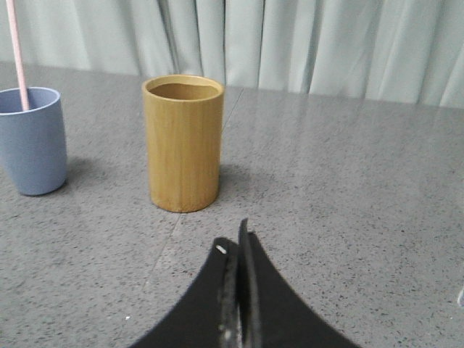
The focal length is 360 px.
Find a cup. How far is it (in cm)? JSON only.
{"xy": [183, 104], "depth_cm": 32.9}
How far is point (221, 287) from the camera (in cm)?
8.2
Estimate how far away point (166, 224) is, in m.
0.377
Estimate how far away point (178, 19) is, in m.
0.721
